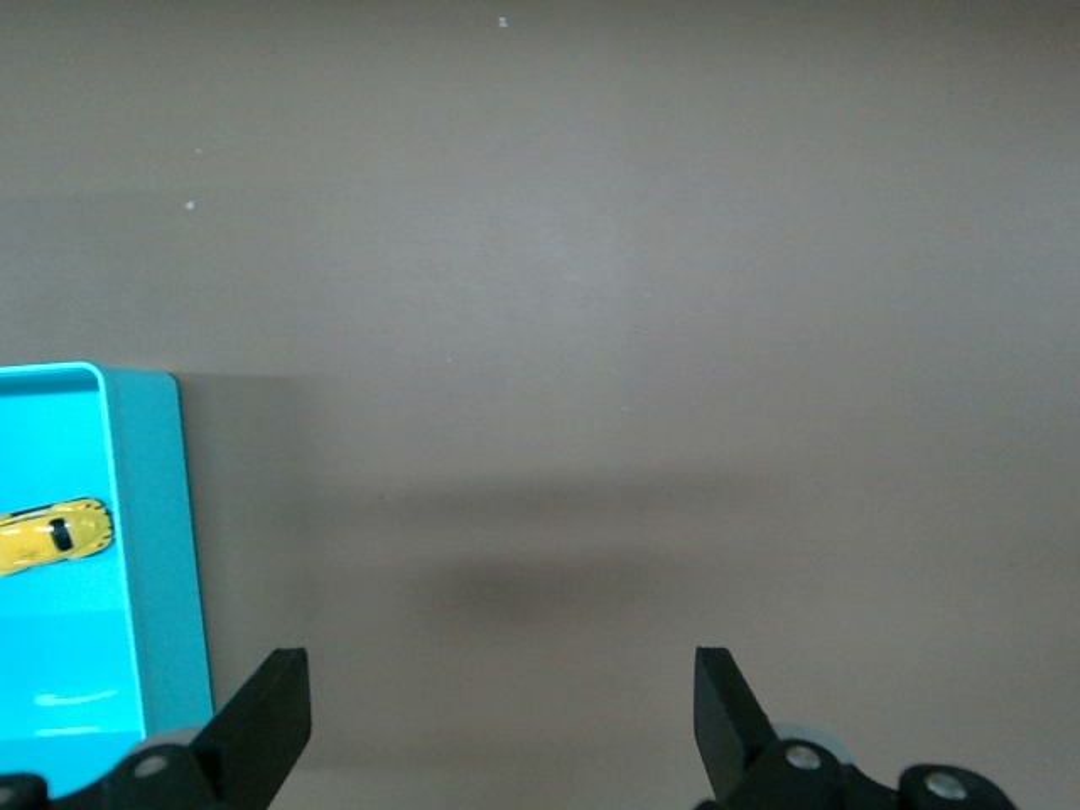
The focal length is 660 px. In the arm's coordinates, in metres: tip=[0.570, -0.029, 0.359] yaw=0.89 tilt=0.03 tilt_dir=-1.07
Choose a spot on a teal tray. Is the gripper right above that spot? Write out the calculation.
Teal tray: pixel (149, 525)
Where the gripper would land: (538, 436)
Error right in the picture ≈ -0.279 m
Error up in the picture ≈ -0.047 m
Picture right, in the arm's axes = (cos(yaw), sin(yaw)) = (cos(0.89), sin(0.89)) = (0.629, 0.777)
Picture up, in the arm's axes = (-sin(yaw), cos(yaw)) = (-0.777, 0.629)
Move = error right × picture right + error up × picture up = -0.279 × (0.629, 0.777) + (-0.047) × (-0.777, 0.629) = (-0.139, -0.246) m
Target = tip + move = (0.570, -0.029) + (-0.139, -0.246) = (0.431, -0.275) m
Distance to move = √((-0.139)² + (-0.246)²) = 0.283 m
Lined up (within 0.02 m)? 0.283 ≥ 0.02, so no
